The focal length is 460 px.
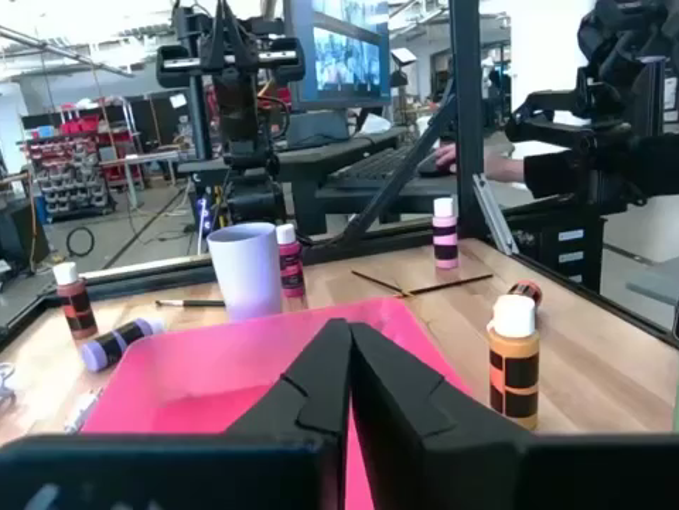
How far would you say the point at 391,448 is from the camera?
7.2 centimetres

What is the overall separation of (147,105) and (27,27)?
3.586 ft

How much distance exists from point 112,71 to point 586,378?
14.450 feet

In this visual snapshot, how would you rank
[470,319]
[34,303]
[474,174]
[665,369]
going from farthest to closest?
[474,174] > [34,303] > [470,319] > [665,369]

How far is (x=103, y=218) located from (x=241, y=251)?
395.7cm

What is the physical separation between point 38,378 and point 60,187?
4.12 meters

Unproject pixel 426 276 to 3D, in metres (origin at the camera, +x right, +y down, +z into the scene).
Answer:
(0.099, 0.025, 0.537)

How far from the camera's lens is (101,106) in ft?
12.38

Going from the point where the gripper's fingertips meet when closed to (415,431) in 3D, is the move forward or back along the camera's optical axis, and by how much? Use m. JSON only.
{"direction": "back", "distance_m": 0.049}

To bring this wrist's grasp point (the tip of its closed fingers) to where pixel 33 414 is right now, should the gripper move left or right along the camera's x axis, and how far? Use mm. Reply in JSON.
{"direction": "left", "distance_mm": 262}

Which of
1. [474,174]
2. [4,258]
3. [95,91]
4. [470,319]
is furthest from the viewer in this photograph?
[95,91]

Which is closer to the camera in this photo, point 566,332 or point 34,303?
point 566,332

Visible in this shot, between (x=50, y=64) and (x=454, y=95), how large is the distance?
421.1 cm

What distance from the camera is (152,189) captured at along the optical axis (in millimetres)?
4032

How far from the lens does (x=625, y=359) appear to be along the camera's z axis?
0.36m

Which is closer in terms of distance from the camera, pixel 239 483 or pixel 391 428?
pixel 239 483

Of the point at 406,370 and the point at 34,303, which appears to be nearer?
the point at 406,370

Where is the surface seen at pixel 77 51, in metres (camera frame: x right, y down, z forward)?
(-2.227, -1.725, 3.724)

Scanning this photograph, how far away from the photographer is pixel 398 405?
68 millimetres

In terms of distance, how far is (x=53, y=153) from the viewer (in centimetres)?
378.1

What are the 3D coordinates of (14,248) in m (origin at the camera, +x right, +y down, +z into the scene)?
(-2.402, -0.048, 3.204)

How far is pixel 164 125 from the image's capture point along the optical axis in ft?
12.96

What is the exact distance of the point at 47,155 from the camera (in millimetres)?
3773

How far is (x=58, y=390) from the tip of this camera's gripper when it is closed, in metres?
0.40

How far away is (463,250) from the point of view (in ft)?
2.00

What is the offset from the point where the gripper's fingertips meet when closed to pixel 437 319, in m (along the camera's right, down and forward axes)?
(0.090, 0.041, 0.331)
